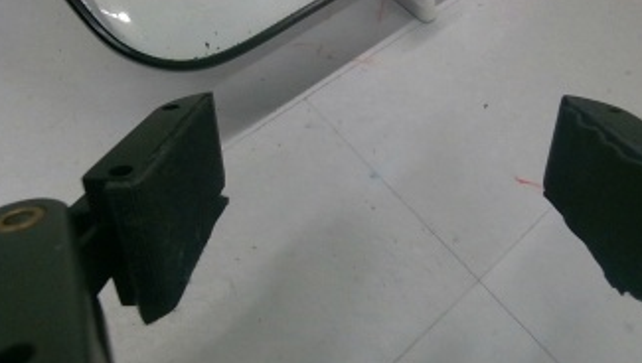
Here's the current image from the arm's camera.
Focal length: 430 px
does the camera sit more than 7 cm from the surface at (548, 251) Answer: yes
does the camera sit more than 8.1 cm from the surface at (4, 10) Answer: yes
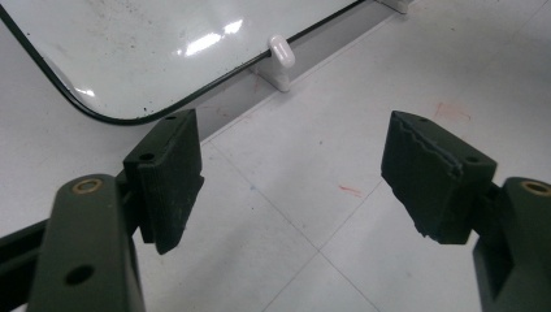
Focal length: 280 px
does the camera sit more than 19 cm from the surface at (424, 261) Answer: no
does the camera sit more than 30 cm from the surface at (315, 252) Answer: no
